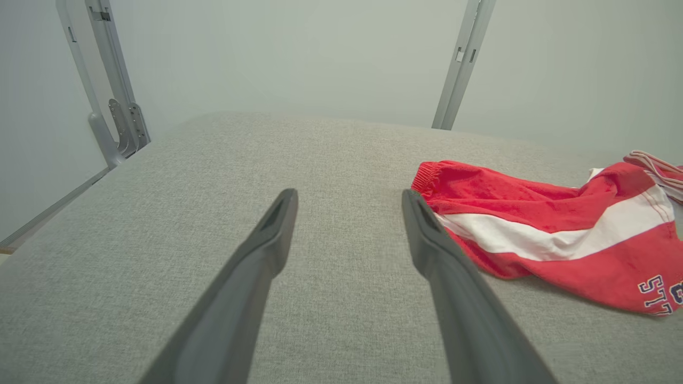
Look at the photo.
<question>I'm checking: the spot at 118,339 further than 30 centimeters from the camera? Reply YES or NO.</question>
<answer>NO.</answer>
<question>Say which is more distant from the camera: the spot at 606,144 or the spot at 86,278.</question>
<answer>The spot at 606,144.</answer>
<question>From where this photo was taken, how far away is the spot at 611,110? Roughly is fine.</question>
<answer>Approximately 70 centimeters.</answer>
